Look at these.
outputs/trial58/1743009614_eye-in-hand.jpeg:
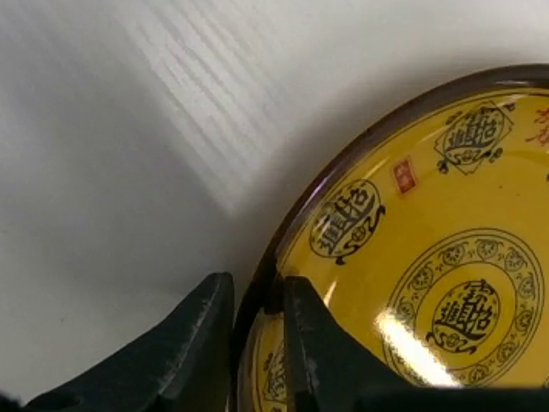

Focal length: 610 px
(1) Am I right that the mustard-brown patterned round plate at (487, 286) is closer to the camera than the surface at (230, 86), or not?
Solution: no
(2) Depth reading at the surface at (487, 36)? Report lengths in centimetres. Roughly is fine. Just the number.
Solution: 16
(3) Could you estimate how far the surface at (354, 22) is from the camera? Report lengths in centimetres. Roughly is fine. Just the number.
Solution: 14
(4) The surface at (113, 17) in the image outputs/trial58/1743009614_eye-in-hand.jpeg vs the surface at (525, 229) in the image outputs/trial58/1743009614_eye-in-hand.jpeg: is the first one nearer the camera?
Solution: yes
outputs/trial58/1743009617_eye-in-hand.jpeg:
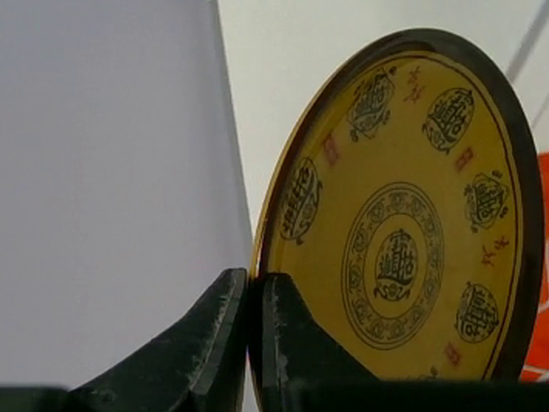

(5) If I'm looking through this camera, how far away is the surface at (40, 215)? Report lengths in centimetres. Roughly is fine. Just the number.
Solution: 54
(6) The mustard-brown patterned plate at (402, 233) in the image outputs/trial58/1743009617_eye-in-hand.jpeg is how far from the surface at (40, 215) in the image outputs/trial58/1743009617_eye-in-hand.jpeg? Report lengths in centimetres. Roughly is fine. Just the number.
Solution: 43
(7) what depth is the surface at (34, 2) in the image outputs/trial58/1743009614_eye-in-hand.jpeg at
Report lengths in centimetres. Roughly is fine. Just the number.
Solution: 12
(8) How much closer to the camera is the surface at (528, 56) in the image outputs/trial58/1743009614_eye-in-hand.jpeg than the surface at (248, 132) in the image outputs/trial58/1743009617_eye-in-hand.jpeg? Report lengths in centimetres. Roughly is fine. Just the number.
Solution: 51
